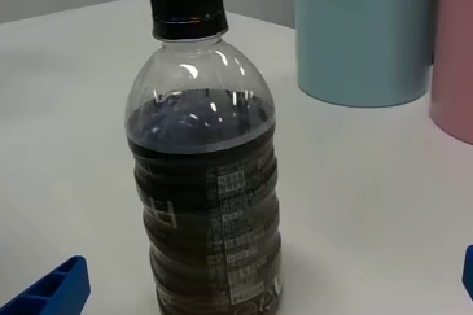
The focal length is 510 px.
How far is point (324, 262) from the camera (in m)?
0.32
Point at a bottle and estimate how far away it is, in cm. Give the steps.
Location: (209, 170)
Endpoints: (135, 163), (275, 157)
Size in the image = √((275 − 135)² + (163 − 157)²) = 140 px
Physical size ≈ 6.4 cm
Depth = focal length × physical size ÷ size in the image = 510 × 6.4 ÷ 140 = 23.3 cm
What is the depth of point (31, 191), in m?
0.40
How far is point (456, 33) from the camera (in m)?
0.43
